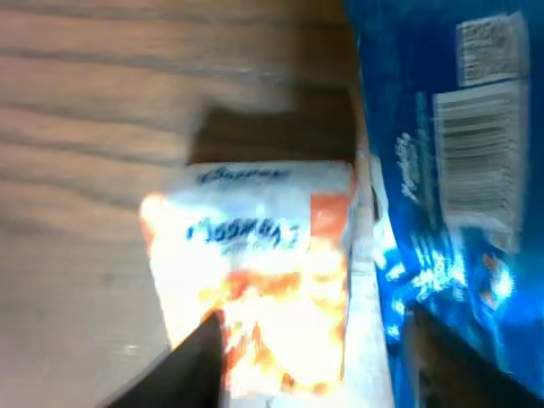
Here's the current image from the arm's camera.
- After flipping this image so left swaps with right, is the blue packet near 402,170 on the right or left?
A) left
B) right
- A)
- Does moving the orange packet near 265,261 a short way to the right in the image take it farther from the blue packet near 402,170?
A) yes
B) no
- B)
